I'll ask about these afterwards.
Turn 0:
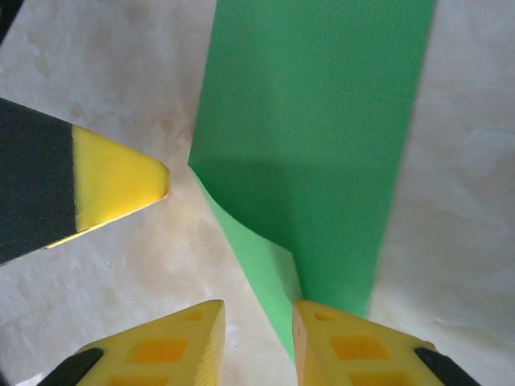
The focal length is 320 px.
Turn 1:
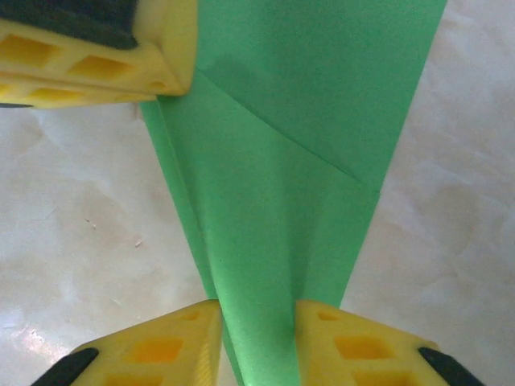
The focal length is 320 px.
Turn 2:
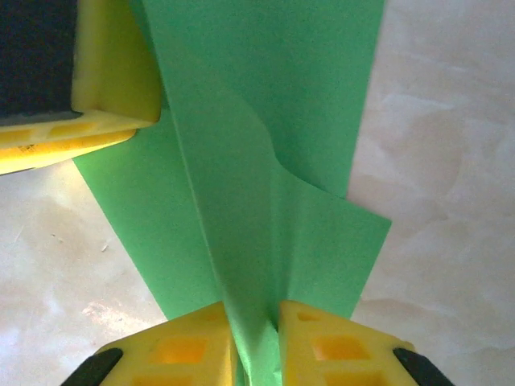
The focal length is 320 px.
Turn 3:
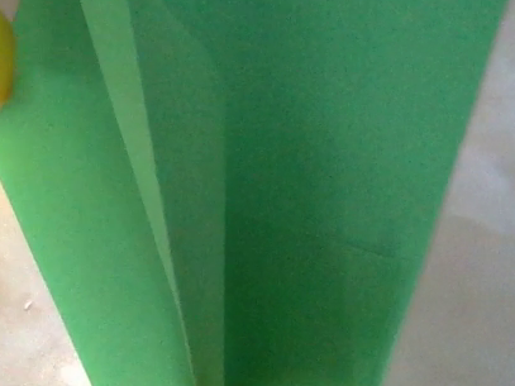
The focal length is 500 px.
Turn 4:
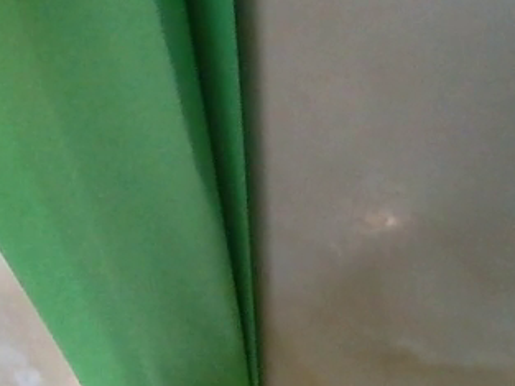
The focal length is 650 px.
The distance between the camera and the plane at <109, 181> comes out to 7.9 cm.
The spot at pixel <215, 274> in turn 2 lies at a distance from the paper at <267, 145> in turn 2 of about 4.5 cm.
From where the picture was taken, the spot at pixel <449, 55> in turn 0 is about 10.6 cm away.
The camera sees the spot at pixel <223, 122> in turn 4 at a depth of 6.5 cm.
